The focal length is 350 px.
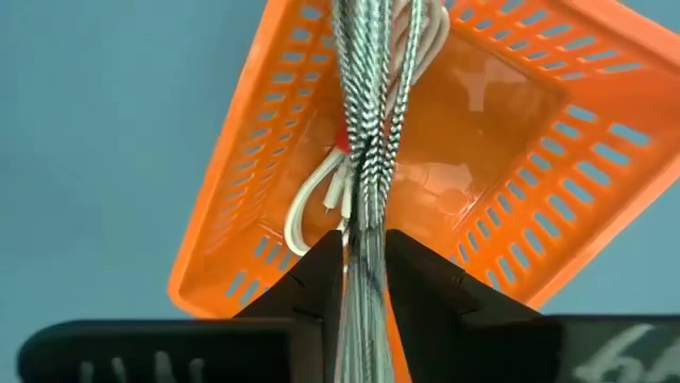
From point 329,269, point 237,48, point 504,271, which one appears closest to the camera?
point 329,269

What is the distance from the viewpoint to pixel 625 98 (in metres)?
0.10

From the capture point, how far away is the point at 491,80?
5.37 inches

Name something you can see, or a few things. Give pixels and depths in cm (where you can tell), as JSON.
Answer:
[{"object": "orange tray", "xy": [510, 139], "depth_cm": 14.4}, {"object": "silver-grey braided cable", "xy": [369, 97]}, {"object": "white cable", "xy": [337, 189]}]

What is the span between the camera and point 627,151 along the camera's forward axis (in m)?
0.10

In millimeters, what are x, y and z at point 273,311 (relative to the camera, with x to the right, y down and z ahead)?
(-11, 21, 60)

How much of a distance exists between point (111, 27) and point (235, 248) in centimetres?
11.9

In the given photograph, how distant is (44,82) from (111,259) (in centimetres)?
10.7

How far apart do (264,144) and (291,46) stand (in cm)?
3.8

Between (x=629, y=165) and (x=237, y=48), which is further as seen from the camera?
(x=237, y=48)

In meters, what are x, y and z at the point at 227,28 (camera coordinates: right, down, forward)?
(-0.048, -0.071, 0.150)

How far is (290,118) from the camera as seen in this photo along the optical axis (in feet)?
0.45

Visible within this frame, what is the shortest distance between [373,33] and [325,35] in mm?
35

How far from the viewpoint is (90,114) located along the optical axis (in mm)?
180

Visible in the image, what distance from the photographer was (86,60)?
6.67 inches

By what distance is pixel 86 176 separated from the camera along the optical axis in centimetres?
19.6

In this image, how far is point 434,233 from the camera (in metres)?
0.17

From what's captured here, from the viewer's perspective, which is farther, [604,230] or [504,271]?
[504,271]
